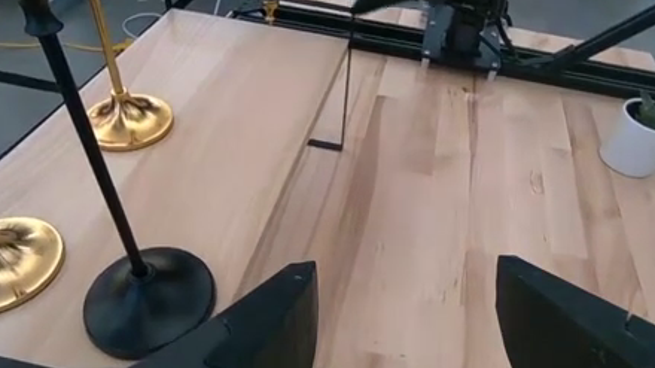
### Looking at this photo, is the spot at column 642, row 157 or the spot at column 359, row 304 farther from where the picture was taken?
The spot at column 642, row 157, I'd say.

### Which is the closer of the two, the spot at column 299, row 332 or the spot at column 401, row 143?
That's the spot at column 299, row 332.

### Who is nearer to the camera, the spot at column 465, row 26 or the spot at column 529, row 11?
I'd say the spot at column 465, row 26.

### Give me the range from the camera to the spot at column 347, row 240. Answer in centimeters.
It's roughly 50.7 cm from the lens.

